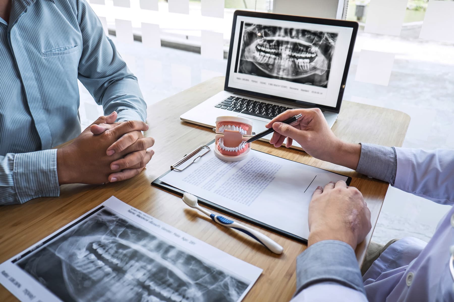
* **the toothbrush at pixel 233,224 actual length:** 0.16 m
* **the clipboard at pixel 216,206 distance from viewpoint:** 0.68 m
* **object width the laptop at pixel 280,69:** 0.33 m
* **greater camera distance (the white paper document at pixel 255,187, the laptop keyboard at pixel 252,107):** the laptop keyboard
